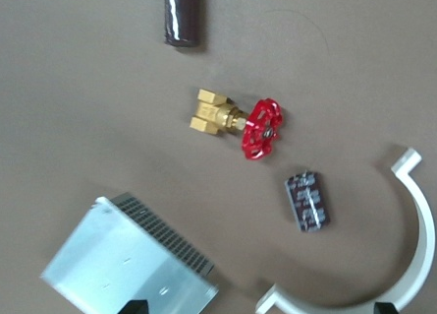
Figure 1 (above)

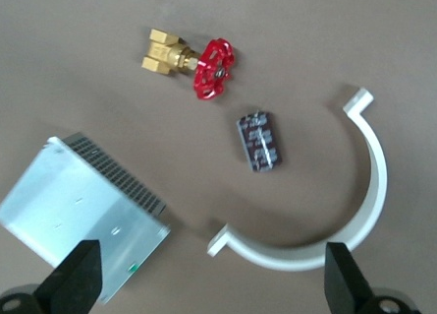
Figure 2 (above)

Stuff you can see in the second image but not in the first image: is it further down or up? Down.
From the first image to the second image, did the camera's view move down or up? Down.
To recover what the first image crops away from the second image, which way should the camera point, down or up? Down.
